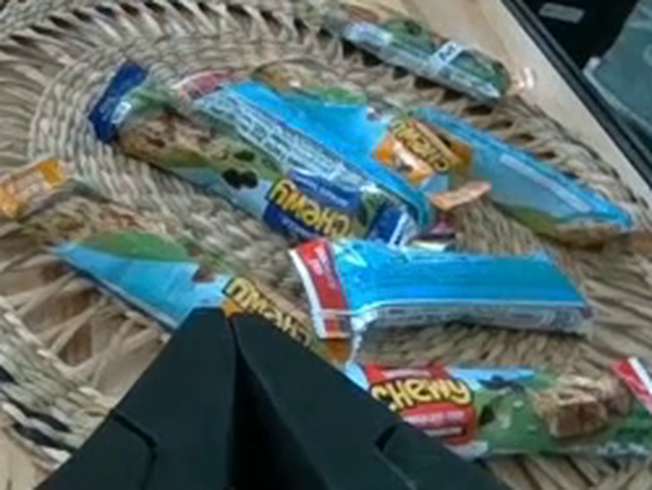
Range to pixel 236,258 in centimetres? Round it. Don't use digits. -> twenty-nine centimetres
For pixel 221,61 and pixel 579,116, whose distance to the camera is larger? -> pixel 579,116
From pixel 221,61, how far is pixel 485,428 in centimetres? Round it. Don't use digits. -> twenty-two centimetres
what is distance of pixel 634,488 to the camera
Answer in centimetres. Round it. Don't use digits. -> twenty-eight centimetres
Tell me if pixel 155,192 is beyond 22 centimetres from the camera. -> yes
